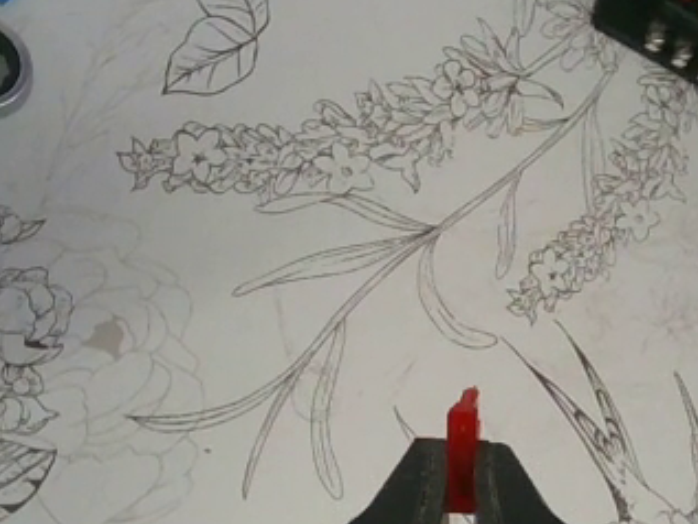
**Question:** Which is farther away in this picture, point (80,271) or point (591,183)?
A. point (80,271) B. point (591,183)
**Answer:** B.

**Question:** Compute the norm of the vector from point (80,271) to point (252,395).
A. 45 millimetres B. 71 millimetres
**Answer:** B.

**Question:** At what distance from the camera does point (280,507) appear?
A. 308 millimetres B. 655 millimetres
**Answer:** A.

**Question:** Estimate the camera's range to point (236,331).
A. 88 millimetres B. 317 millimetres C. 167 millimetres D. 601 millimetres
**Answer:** B.

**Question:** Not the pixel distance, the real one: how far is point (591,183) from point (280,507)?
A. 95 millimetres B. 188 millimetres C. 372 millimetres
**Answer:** B.

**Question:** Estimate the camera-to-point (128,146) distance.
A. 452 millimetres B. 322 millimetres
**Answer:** B.

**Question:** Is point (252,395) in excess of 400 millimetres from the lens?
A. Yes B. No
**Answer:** B.

